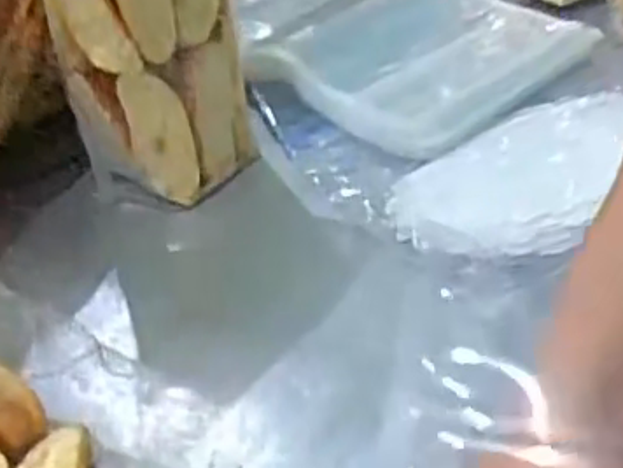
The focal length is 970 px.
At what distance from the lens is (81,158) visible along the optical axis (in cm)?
65.0

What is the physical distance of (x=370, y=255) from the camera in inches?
23.05

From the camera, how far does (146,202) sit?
0.645 meters

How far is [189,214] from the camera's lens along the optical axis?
2.097 feet

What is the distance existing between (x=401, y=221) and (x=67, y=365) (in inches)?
8.23

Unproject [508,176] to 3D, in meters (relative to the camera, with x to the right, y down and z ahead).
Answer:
(0.119, -0.035, 0.581)

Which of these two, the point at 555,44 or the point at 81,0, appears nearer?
the point at 81,0

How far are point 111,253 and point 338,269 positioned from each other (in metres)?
0.140

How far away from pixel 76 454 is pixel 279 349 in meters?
0.122

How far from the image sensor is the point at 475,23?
0.744 metres

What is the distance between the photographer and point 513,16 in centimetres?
74.0

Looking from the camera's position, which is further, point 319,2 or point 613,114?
point 319,2

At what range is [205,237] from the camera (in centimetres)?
62.6

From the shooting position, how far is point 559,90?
682 millimetres

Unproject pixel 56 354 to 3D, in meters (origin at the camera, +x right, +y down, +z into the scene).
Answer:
(-0.117, 0.055, 0.475)

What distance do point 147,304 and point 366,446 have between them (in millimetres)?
167

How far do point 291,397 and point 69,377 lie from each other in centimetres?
10.6

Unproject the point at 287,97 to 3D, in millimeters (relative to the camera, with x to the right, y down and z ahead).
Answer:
(-17, -99, 711)

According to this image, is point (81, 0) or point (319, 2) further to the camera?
point (319, 2)

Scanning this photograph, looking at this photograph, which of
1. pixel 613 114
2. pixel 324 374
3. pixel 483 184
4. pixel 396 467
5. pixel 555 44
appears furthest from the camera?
pixel 555 44

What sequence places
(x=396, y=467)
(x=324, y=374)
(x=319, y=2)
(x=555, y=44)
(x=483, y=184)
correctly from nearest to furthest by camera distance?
(x=396, y=467) < (x=324, y=374) < (x=483, y=184) < (x=555, y=44) < (x=319, y=2)

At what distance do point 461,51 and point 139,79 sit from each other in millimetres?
252

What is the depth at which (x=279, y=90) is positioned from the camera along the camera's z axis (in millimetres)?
716
